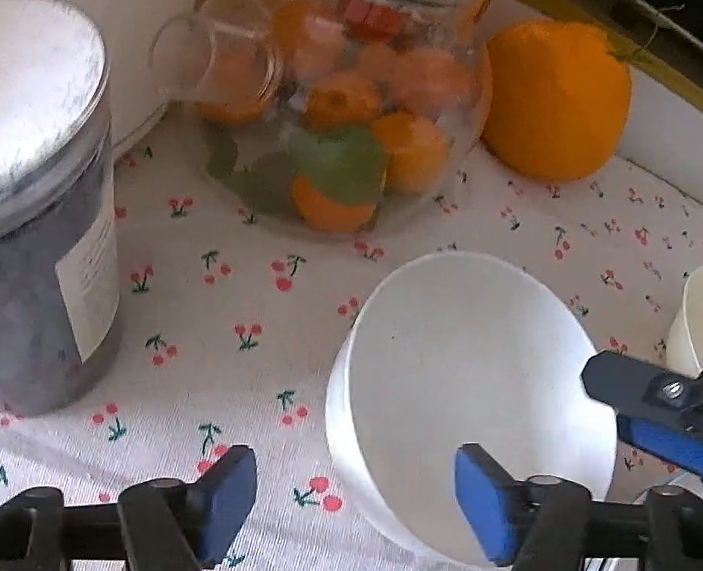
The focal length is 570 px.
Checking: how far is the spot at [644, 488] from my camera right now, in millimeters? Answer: 238 mm
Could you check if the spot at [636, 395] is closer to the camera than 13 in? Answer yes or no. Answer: yes
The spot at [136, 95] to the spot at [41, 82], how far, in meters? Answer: 0.096 m
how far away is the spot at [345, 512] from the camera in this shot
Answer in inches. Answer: 7.4 in
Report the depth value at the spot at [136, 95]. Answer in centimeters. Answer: 18.7 cm
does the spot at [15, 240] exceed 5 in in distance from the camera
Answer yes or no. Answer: no
